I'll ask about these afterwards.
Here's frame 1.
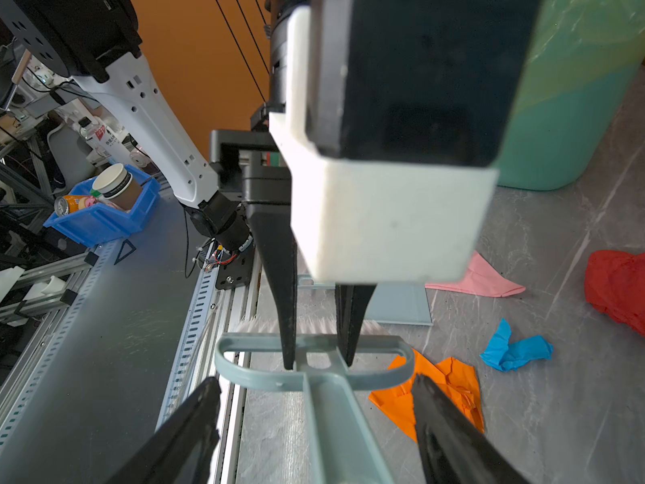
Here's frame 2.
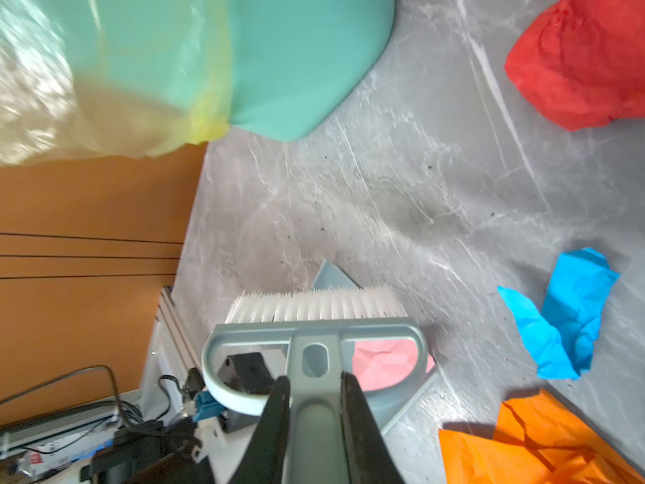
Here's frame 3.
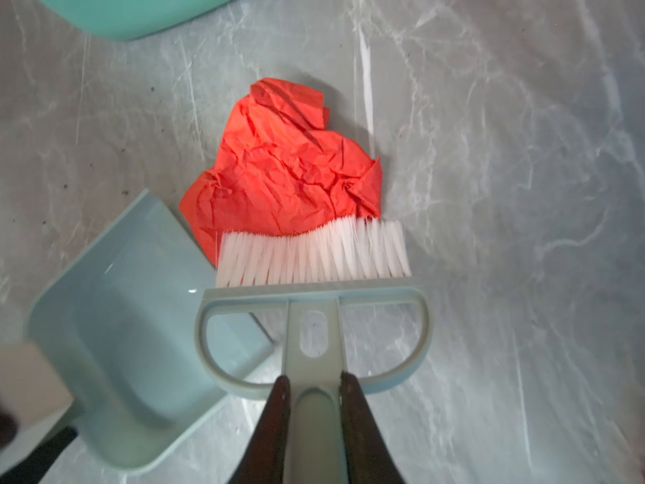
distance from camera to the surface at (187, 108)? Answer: 18.6 cm.
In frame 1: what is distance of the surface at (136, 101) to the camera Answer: 32.3 cm.
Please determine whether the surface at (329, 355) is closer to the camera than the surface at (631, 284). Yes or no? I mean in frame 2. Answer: Yes.
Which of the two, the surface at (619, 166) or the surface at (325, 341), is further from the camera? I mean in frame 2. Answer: The surface at (619, 166).
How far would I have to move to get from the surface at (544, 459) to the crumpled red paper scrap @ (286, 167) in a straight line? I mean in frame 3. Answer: 20.0 cm.
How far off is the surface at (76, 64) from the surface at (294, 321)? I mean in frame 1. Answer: 35.4 cm.
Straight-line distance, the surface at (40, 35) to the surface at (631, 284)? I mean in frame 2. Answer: 29.3 cm.
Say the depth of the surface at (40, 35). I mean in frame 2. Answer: 10.3 cm.
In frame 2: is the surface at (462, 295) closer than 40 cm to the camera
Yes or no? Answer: Yes.
